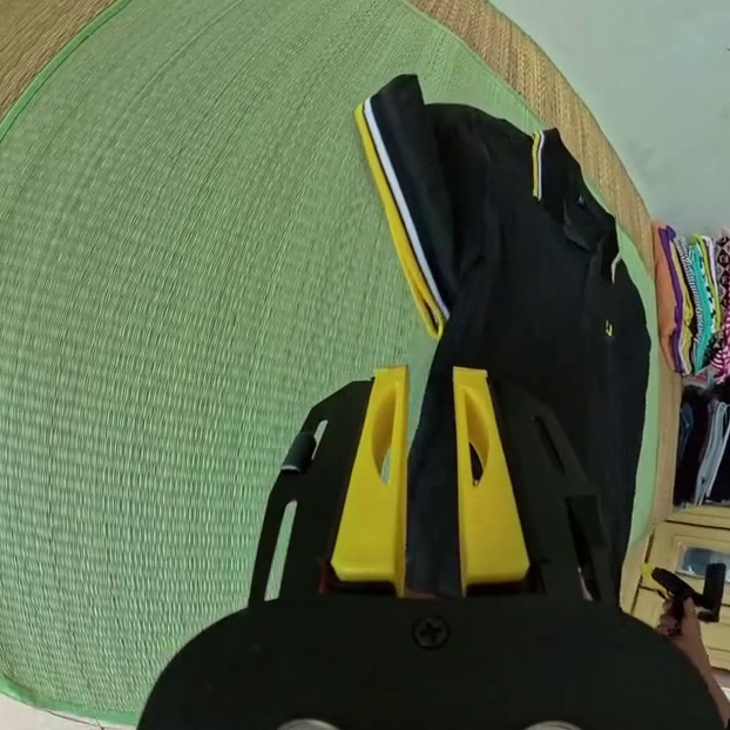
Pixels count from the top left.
1. Out of point (x=696, y=220) and point (x=262, y=162), which is closer in? Reply in plain English.
Of point (x=696, y=220) and point (x=262, y=162), the one in front from the camera's view is point (x=262, y=162).
2. From the camera, how far is point (x=188, y=412)? Reply in plain English.
Point (x=188, y=412) sits 6.3 in from the camera.
3. How far would I have to move to get from point (x=241, y=346) to point (x=696, y=220) in a straight line? Reply in plain English.
Measured in 3D, the distance from point (x=241, y=346) to point (x=696, y=220) is 48.1 in.
4. closest to cam between point (x=241, y=346) and point (x=424, y=322)? Reply in plain English.
For point (x=241, y=346) versus point (x=424, y=322), closer to the camera is point (x=241, y=346).
5. I'd like to know which is nearer the camera: point (x=173, y=257) or point (x=538, y=262). Reply in plain English.
Out of point (x=173, y=257) and point (x=538, y=262), closest to the camera is point (x=173, y=257).
